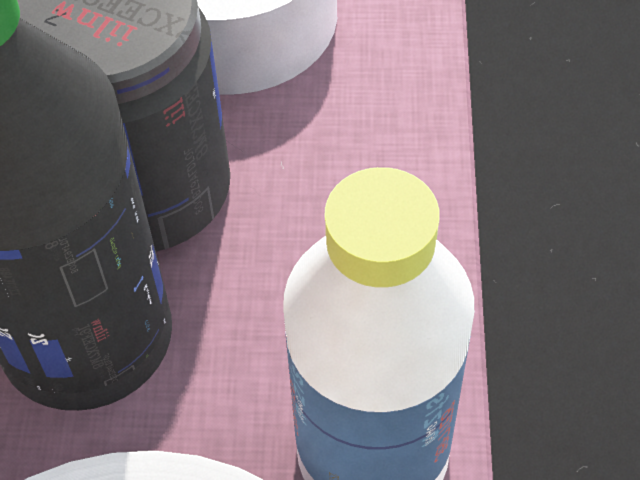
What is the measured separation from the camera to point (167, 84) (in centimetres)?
41.6

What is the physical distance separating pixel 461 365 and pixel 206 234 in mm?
170

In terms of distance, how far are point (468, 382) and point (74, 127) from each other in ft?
0.623

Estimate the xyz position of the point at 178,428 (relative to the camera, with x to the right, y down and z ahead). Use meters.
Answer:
(-0.053, 0.071, 0.445)

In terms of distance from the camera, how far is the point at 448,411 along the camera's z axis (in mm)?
372

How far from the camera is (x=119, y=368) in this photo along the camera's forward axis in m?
0.435

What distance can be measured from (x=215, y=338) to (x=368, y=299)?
0.157 meters

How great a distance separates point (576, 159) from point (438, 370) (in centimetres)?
129.8

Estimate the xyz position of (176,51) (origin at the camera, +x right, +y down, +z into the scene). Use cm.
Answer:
(-4.9, -6.5, 40.7)

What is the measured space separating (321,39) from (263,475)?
0.207 metres

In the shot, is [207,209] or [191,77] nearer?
[191,77]

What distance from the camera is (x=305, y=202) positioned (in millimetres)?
501

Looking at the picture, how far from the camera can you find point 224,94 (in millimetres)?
535

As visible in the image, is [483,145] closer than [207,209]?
No

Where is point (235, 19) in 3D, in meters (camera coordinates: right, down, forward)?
(-0.035, -0.092, 0.496)

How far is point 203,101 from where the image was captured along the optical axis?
43.5 centimetres

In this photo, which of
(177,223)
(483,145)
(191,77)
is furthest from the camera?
(483,145)

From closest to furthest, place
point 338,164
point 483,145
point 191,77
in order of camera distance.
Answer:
point 191,77
point 338,164
point 483,145

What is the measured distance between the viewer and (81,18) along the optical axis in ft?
1.357

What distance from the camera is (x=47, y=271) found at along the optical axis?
36.9 centimetres

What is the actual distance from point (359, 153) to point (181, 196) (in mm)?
92

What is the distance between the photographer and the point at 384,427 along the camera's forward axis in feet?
1.170

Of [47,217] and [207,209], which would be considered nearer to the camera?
[47,217]
